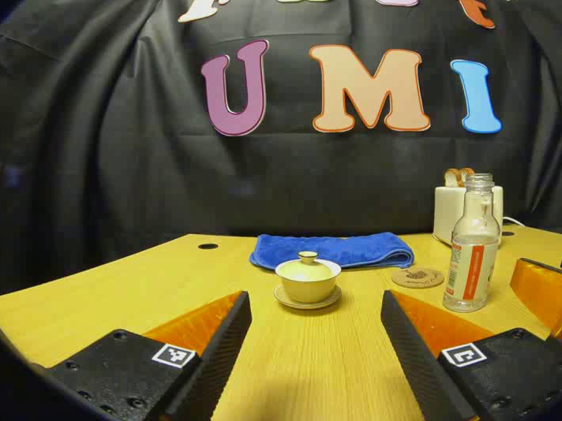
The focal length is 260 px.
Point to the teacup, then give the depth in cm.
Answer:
(309, 283), 29.2 cm

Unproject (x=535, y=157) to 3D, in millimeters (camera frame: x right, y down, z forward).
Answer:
(833, -177, 503)

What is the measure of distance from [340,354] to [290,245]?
0.34m

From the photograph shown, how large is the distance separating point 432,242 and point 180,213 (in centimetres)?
76.1

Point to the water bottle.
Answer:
(472,247)

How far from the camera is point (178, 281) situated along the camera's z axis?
0.40m

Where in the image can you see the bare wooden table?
[72,299]

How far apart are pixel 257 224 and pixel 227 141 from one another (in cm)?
29.7

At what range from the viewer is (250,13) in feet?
2.00

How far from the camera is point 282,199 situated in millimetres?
742

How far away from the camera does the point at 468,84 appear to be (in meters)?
0.53

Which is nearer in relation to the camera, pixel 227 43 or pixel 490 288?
pixel 490 288

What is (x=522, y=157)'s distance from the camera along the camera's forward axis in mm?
526

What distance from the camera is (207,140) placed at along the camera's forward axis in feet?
2.44

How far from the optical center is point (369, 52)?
573mm

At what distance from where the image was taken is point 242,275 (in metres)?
0.45

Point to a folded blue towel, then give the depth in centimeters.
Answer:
(332, 249), 50.4 centimeters

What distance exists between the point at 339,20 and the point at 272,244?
77.4cm

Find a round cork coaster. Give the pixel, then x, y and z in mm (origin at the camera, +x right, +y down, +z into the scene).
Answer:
(418, 277), at (222, 134, 367)

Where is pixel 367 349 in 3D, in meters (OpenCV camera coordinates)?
(0.078, 0.162, 0.209)

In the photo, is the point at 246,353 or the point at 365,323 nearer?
the point at 246,353

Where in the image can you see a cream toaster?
(448, 210)
